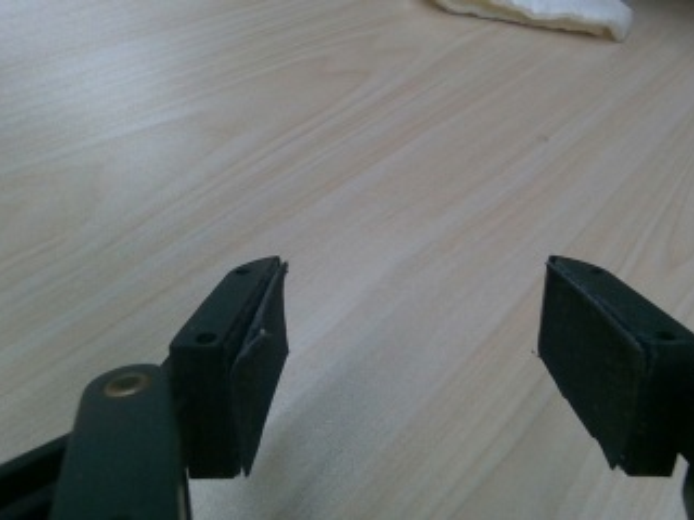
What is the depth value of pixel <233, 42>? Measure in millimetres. 240 millimetres or so.
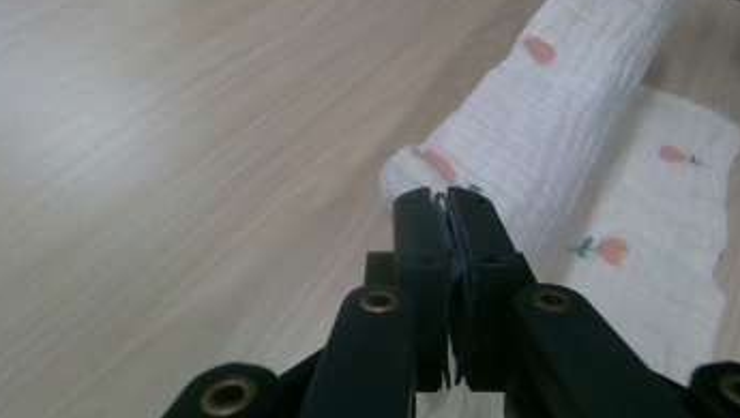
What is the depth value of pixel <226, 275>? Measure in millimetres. 211 millimetres or so.
